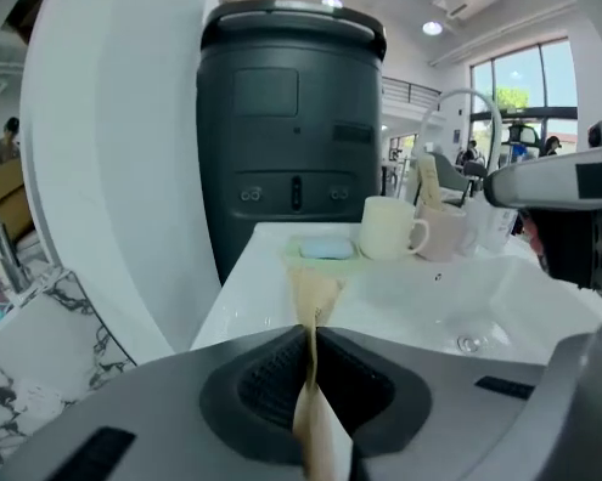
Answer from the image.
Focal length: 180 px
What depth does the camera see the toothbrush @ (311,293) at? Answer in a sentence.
In this image, the depth of the toothbrush @ (311,293) is roughly 4.4 in.
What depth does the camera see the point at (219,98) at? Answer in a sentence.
In this image, the depth of the point at (219,98) is roughly 13.8 in.
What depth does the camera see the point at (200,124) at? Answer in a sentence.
In this image, the depth of the point at (200,124) is roughly 14.9 in.
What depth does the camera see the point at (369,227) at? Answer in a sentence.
In this image, the depth of the point at (369,227) is roughly 11.0 in.
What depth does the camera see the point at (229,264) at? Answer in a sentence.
In this image, the depth of the point at (229,264) is roughly 20.4 in.
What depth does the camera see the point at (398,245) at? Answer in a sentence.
In this image, the depth of the point at (398,245) is roughly 10.9 in.
